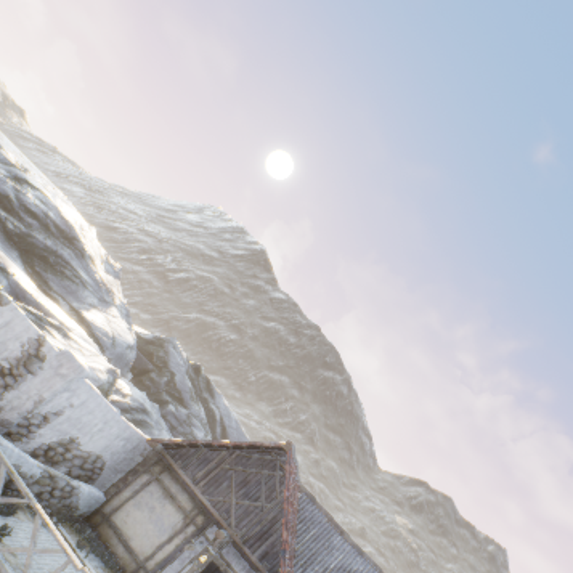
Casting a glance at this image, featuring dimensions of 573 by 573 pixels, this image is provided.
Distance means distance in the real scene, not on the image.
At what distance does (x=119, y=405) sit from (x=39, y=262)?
24.9 ft

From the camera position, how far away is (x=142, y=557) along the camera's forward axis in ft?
48.6

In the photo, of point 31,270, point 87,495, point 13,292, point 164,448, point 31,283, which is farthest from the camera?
point 31,270

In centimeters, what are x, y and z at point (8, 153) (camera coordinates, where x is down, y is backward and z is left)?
(-633, -2870, 1354)

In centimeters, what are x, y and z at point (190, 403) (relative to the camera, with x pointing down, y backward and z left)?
(792, -3424, 616)

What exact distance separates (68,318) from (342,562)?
1571 centimetres

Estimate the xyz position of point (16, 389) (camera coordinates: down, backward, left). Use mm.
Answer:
(2464, -12522, 6084)

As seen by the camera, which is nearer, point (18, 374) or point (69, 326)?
point (18, 374)

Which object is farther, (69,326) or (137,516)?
(69,326)

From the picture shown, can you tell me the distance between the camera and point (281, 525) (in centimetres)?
1473

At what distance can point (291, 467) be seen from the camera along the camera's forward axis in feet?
50.3

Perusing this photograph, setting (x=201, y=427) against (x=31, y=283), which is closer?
(x=31, y=283)

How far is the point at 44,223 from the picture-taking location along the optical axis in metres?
26.9

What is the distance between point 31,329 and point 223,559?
8192 mm

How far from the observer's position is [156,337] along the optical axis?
37035 mm

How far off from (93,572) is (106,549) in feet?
5.26

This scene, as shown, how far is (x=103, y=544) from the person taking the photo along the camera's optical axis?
48.2 feet

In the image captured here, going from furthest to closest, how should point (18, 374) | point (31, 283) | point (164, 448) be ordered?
point (31, 283) > point (164, 448) > point (18, 374)

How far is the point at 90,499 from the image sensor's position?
49.7 feet

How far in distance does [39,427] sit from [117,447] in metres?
2.95

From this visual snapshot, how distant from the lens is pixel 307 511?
2106 centimetres

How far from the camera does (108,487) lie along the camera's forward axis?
1629 centimetres

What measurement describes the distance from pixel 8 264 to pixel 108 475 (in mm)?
9760
